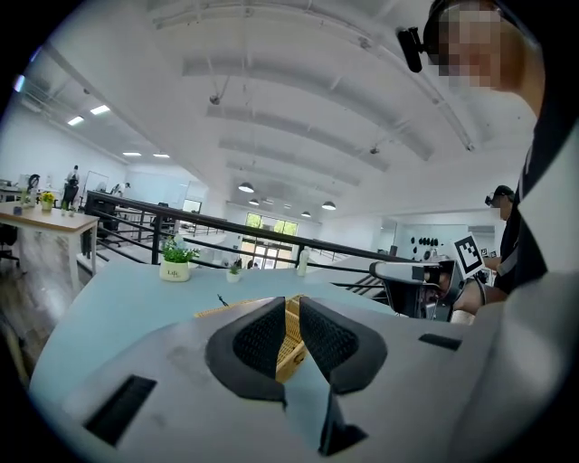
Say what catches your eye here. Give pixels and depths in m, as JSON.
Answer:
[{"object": "box", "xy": [292, 344], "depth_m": 0.297}]

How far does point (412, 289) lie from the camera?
0.17 metres

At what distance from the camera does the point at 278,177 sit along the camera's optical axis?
19.256 ft

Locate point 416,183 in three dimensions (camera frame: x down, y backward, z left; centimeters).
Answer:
(-131.0, -289.2, -343.4)

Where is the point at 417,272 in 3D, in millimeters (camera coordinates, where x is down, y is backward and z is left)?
(63, -156, -185)

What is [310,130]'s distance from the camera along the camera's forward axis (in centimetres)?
328.1

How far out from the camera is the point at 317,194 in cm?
668.8

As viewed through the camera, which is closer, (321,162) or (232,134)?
(232,134)

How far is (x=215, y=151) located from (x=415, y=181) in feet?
21.48

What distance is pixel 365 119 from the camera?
238.4 centimetres

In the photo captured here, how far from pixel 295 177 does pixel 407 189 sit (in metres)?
4.33

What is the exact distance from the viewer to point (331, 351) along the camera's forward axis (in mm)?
71

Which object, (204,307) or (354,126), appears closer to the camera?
(204,307)

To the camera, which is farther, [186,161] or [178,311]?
[186,161]

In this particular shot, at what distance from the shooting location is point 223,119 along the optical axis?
10.020 ft

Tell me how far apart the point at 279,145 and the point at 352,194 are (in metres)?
3.70

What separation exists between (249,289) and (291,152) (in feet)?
15.91

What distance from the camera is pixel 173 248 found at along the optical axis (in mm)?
422
